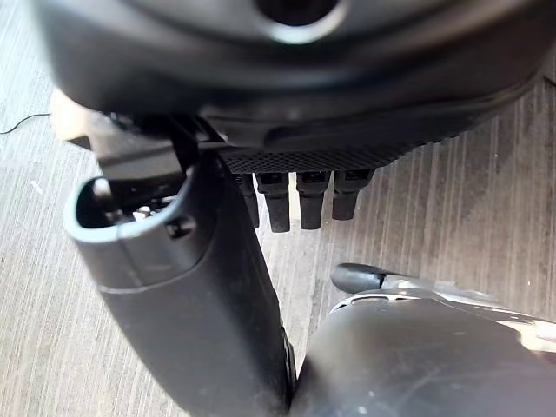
### Say the depth of pixel <39, 175>. Answer in millimeters.
865 millimeters

### Say the depth of pixel <495, 112>. Answer in millimeters.
56 millimeters

### Say the depth of pixel <85, 359>. Answer in millimeters.
731 millimeters

### Say the depth of pixel <227, 380>. Answer in millimeters.
70 millimeters

### Say the depth of pixel <54, 296>. Answer in millimeters.
787 millimeters

